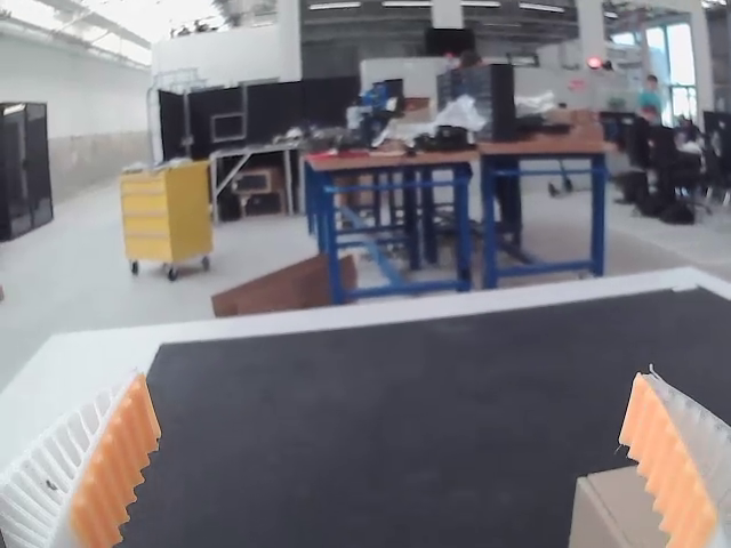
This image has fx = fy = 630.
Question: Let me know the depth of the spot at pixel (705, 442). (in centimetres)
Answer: 9.8 cm.

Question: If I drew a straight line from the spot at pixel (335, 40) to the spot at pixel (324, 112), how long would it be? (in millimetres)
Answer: Straight line: 885 mm.

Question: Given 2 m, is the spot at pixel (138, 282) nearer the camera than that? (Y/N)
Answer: N.

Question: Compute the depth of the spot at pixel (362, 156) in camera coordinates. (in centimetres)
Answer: It's roughly 295.1 cm from the lens.

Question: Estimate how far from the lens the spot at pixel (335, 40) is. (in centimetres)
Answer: About 682.9 cm from the camera.

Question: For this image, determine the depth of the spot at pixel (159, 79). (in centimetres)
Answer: It's 693.7 cm away.

